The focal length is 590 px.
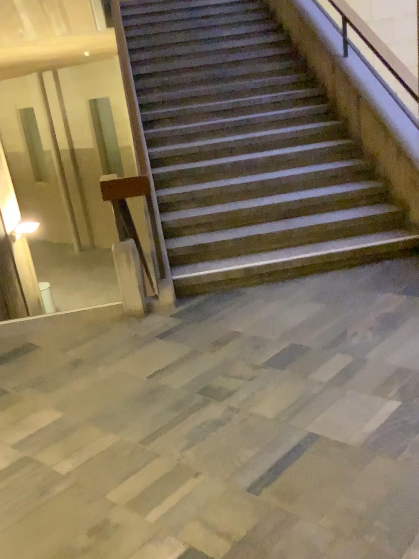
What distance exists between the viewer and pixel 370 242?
15.0 ft

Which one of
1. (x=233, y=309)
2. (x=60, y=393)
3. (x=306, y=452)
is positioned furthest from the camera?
(x=233, y=309)

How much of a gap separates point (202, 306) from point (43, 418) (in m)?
1.55

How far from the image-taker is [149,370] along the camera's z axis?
10.7 ft

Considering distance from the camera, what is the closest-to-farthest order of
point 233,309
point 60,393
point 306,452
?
point 306,452 < point 60,393 < point 233,309

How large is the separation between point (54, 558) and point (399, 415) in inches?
58.2

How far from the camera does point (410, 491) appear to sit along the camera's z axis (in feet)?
6.68

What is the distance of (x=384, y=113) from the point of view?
4944mm

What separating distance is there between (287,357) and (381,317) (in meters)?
0.73

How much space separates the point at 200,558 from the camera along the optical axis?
1.88 m

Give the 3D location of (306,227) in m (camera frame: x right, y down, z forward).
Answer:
(0.78, -0.41, 4.75)

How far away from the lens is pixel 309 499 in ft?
6.80

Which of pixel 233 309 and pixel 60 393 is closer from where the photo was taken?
pixel 60 393

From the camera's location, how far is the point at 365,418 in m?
2.52

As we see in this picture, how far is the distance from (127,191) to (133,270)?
0.55 m

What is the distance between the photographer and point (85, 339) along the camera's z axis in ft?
12.7

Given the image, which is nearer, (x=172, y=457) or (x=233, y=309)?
(x=172, y=457)

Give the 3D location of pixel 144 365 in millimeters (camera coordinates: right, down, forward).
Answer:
(-371, 489, 3354)

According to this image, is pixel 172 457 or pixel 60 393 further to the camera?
pixel 60 393

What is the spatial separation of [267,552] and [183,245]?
10.2 ft

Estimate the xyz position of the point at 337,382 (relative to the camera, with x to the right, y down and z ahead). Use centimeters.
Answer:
(63, 50, 286)

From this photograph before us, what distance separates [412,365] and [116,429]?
58.4 inches

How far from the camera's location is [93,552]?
1.97m
